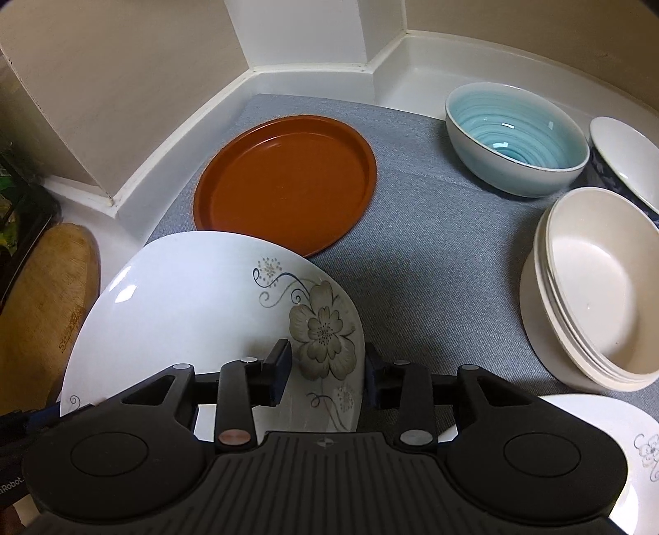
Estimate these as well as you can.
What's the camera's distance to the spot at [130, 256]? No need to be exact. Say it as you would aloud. twenty-six centimetres
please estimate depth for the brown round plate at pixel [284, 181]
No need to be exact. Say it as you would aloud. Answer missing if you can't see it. twenty-five centimetres
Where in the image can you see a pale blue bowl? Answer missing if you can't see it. [515, 136]
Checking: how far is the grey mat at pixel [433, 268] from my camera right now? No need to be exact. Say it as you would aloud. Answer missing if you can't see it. nineteen centimetres
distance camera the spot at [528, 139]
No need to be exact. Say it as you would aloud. twenty-one centimetres
